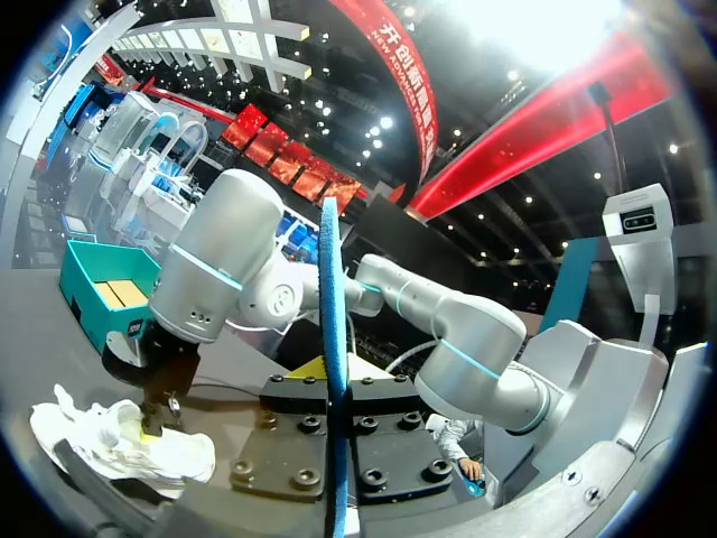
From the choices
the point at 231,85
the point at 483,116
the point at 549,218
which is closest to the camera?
the point at 483,116

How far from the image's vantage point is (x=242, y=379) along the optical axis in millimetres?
664

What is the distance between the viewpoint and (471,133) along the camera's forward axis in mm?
3662

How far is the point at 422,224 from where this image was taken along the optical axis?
7.682ft

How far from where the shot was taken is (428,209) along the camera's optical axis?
5243 mm

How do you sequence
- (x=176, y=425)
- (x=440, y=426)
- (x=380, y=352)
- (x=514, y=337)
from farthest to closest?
(x=380, y=352)
(x=440, y=426)
(x=176, y=425)
(x=514, y=337)

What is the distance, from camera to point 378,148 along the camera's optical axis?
5.193m

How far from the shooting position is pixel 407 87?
285.0 centimetres

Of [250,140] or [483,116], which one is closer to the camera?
[483,116]

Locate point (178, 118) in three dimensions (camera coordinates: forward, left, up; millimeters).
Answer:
(3553, 3979, 3473)

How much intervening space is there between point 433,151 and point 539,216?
111.75 inches

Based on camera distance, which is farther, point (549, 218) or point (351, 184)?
point (351, 184)

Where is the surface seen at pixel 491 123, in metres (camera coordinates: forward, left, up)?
(3.151, -2.553, 2.622)

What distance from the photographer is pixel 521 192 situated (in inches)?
152.35

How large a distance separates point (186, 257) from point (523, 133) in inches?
147.46

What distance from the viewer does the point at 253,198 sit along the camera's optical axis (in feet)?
0.723

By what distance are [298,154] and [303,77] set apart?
2.447 meters

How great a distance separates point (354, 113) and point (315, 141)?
1704 millimetres

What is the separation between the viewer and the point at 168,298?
0.178 m

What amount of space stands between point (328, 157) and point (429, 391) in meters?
6.543

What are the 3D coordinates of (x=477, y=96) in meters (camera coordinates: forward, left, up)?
(2.819, -2.172, 2.925)

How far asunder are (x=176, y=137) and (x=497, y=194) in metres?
7.199
